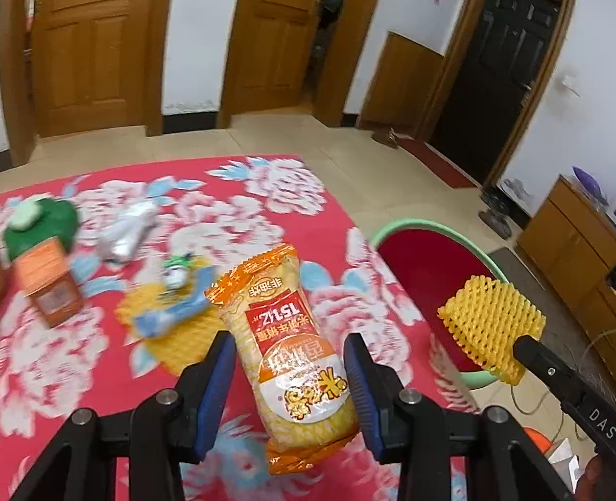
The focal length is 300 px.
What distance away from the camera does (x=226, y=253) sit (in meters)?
0.279

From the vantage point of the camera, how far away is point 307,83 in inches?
99.16

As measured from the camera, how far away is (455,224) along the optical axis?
5.333 ft

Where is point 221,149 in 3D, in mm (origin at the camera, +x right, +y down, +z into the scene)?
(-482, -572, 1580)

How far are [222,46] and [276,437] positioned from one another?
1.840 metres

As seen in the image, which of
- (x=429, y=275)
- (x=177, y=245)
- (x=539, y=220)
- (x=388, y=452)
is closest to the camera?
(x=388, y=452)

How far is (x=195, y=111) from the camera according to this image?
5.270ft

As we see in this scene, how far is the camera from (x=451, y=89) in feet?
7.607

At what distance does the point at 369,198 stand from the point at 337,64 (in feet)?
3.966

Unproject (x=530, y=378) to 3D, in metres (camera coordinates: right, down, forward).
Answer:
(0.946, 0.522, 0.928)

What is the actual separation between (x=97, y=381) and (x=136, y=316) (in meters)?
0.058

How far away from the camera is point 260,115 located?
6.816 ft

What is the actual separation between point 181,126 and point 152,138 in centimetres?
20.0

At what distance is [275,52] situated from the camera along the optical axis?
1.884m

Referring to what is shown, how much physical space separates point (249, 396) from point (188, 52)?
68.97 inches

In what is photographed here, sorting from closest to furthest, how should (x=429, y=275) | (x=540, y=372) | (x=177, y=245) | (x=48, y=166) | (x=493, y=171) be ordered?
1. (x=540, y=372)
2. (x=177, y=245)
3. (x=429, y=275)
4. (x=48, y=166)
5. (x=493, y=171)

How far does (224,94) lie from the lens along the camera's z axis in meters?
1.619

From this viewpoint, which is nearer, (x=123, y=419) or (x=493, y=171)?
(x=123, y=419)

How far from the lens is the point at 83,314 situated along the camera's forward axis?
0.190 meters

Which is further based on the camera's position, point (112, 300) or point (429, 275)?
point (429, 275)

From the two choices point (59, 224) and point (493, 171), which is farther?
point (493, 171)

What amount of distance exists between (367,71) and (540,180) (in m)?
1.554

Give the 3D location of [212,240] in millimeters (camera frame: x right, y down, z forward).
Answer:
(-94, -10, 286)
